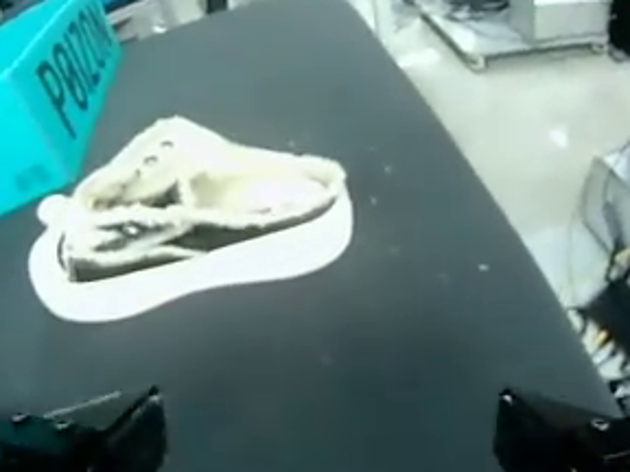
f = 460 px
* **the shoe span across:** 12.5 cm.
* **the shoe depth estimate:** 26.7 cm.
